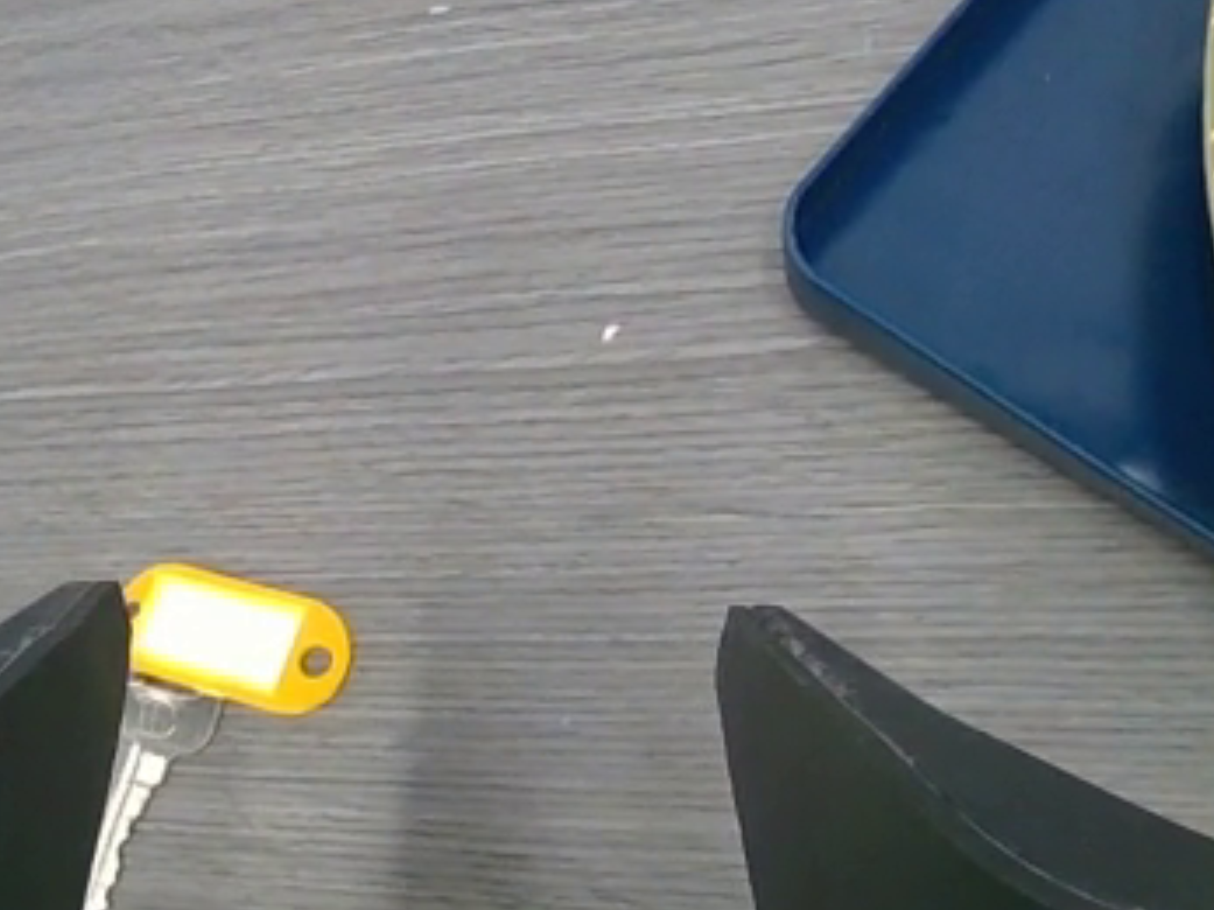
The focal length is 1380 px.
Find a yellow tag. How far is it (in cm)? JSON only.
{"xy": [211, 635], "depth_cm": 25.0}
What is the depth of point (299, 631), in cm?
24.6
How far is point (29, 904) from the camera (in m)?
0.12
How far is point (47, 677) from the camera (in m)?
0.12
